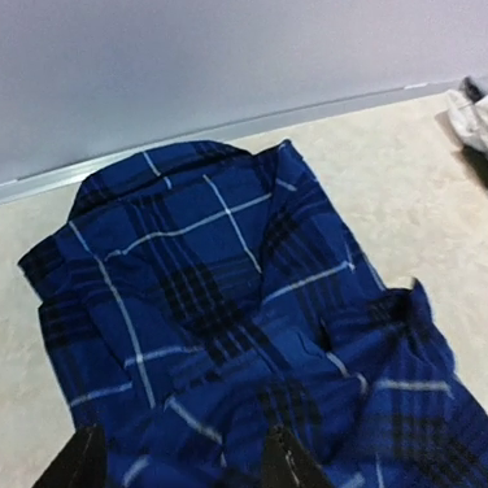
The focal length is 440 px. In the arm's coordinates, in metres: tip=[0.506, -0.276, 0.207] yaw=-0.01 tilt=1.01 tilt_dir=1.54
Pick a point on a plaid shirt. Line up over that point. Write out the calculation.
Plaid shirt: pixel (216, 310)
Where the gripper would land: (176, 462)
Gap right in the image ≈ 0.029 m
Gap up in the image ≈ 0.109 m
Image right, in the arm's axes = (cos(yaw), sin(yaw)) = (cos(-0.01), sin(-0.01)) = (1.000, -0.010)
Image up, in the arm's axes = (-sin(yaw), cos(yaw)) = (0.010, 1.000)
Move = gap right × image right + gap up × image up = 0.029 × (1.000, -0.010) + 0.109 × (0.010, 1.000) = (0.030, 0.109) m
Target = tip + move = (0.506, -0.276) + (0.030, 0.109) = (0.536, -0.167) m
Distance to move = √(0.030² + 0.109²) = 0.113 m
Already lined up (within 0.02 m)? 0.113 ≥ 0.02, so no
